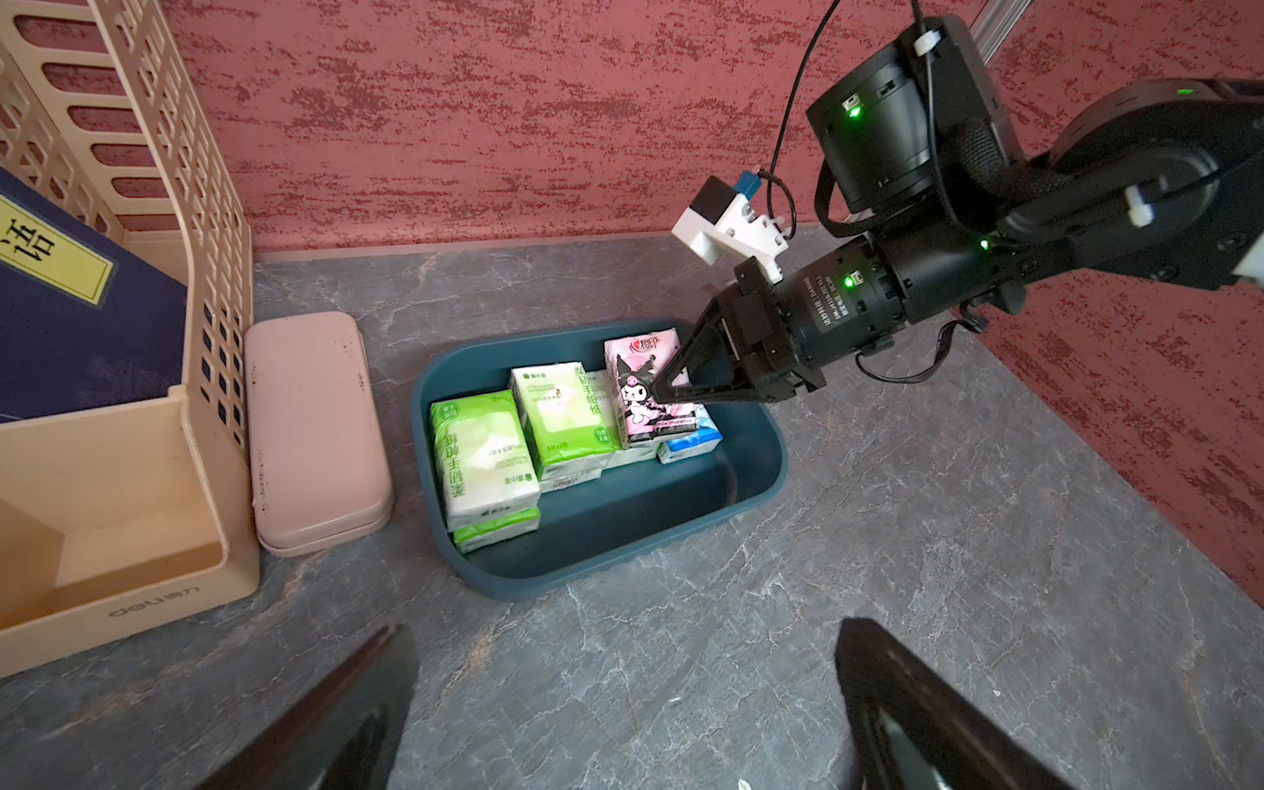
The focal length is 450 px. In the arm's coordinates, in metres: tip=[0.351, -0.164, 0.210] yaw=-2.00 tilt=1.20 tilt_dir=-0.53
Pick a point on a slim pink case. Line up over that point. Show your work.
Slim pink case: pixel (316, 430)
Going straight down, the gripper lands at: (534, 740)
Error right in the picture ≈ -0.159 m
Error up in the picture ≈ 0.142 m
Picture right, in the arm's axes = (cos(yaw), sin(yaw)) = (cos(-2.00), sin(-2.00)) = (-0.416, -0.909)
Picture up, in the arm's axes = (-sin(yaw), cos(yaw)) = (0.909, -0.416)
Move = error right × picture right + error up × picture up = -0.159 × (-0.416, -0.909) + 0.142 × (0.909, -0.416) = (0.195, 0.085) m
Goal = tip + move = (0.351, -0.164) + (0.195, 0.085) = (0.546, -0.079) m
Length of the move = √(0.195² + 0.085²) = 0.213 m
Lined up before the move (within 0.02 m)? 0.213 ≥ 0.02, so no
